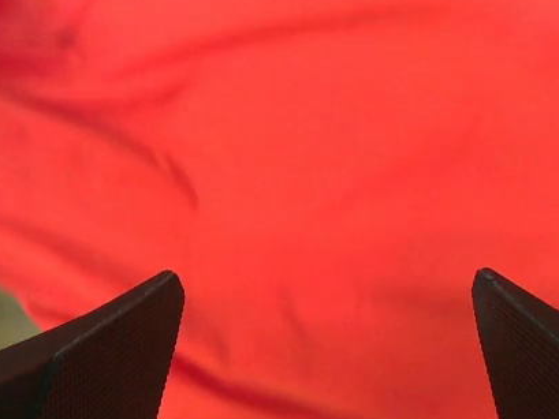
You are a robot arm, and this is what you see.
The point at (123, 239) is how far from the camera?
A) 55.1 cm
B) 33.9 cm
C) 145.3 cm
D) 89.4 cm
B
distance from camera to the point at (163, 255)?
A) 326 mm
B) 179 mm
A
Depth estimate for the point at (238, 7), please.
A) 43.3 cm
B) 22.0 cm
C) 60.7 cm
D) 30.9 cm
D
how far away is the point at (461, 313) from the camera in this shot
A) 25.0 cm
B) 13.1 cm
A
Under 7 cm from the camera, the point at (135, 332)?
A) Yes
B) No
B
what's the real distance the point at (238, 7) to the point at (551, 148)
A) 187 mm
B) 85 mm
A
